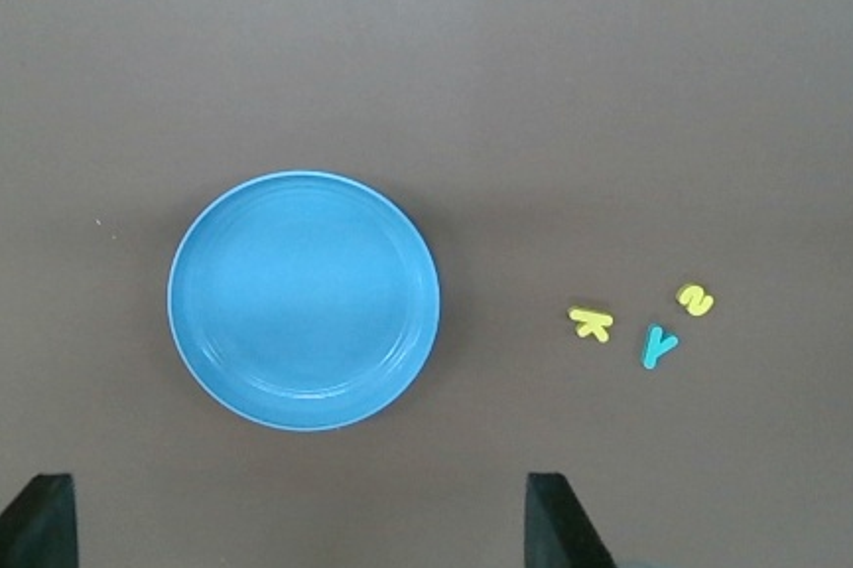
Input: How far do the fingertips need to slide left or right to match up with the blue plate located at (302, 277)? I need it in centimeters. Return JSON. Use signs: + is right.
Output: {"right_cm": -2.7}
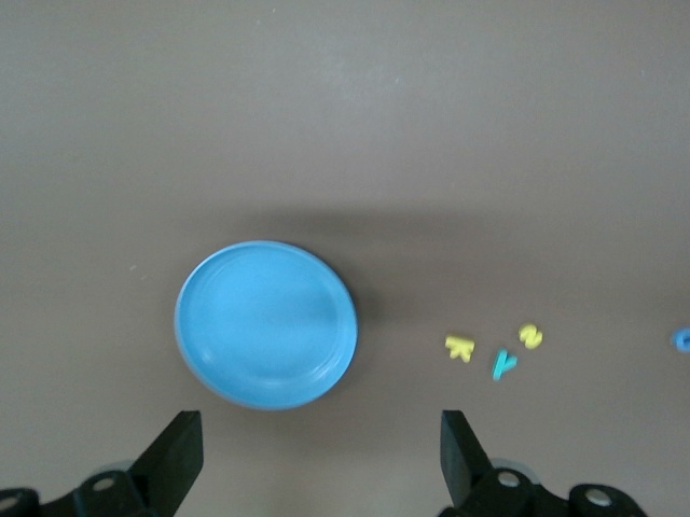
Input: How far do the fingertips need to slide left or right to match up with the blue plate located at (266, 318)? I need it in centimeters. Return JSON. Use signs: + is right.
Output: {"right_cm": -8.3}
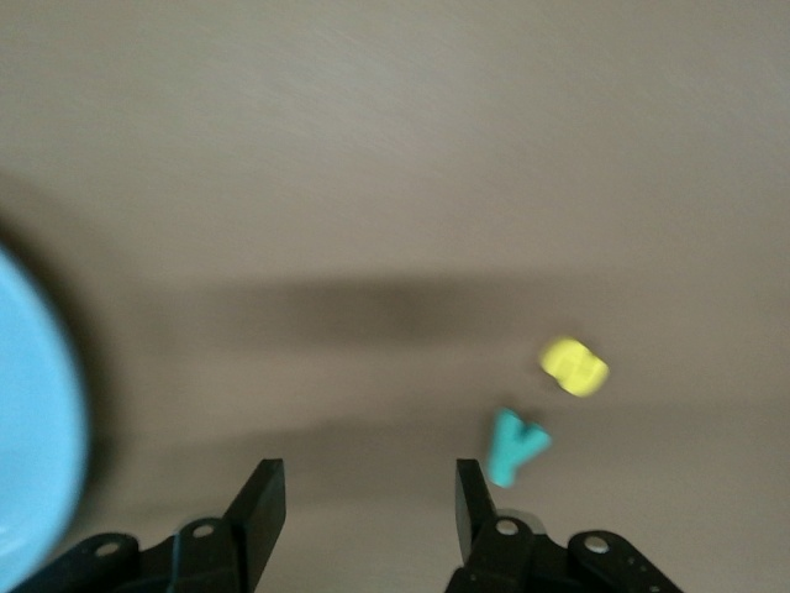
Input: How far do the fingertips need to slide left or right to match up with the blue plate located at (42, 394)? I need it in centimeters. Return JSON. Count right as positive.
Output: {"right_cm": -13.6}
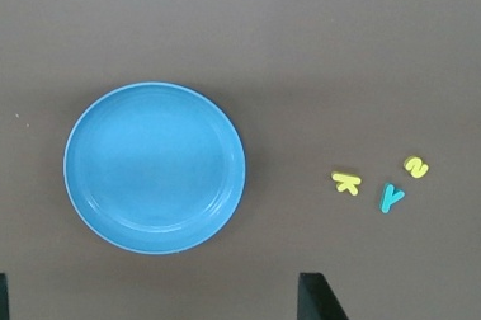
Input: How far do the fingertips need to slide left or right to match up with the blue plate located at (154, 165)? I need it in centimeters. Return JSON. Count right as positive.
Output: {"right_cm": -2.6}
